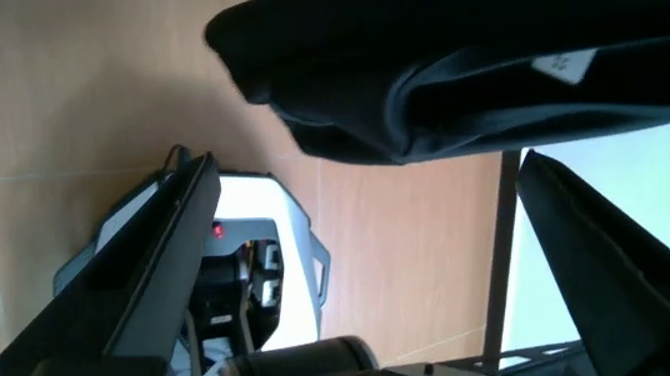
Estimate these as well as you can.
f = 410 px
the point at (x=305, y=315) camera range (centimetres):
106
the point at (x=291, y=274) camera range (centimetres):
103
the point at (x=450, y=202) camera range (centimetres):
159
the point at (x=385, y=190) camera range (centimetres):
144
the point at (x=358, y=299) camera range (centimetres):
146
